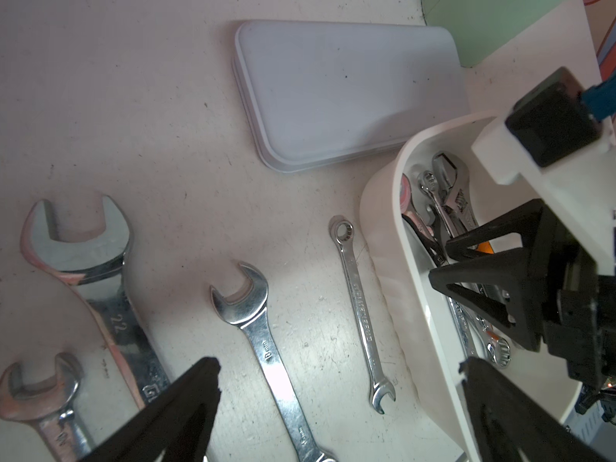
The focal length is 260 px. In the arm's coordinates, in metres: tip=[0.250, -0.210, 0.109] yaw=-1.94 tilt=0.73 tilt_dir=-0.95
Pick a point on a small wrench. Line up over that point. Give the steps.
Small wrench: at (38, 405)
Going straight down, the gripper lands at: (279, 320)
Gap right in the image: about -0.120 m
Gap up in the image: about -0.027 m
Image right, in the arm's axes = (cos(yaw), sin(yaw)) = (cos(-1.94), sin(-1.94)) = (-0.361, -0.933)
Image up, in the arm's axes = (-sin(yaw), cos(yaw)) = (0.933, -0.361)
Move = gap right * image right + gap up * image up = -0.120 * (-0.361, -0.933) + (-0.027) * (0.933, -0.361) = (0.018, 0.122) m
New position = tip + move = (0.250, -0.210) + (0.018, 0.122) = (0.268, -0.088) m
Length of the move = sqrt(0.018^2 + 0.122^2) = 0.123 m
Already lined up (within 0.02 m)? 0.123 >= 0.02, so no
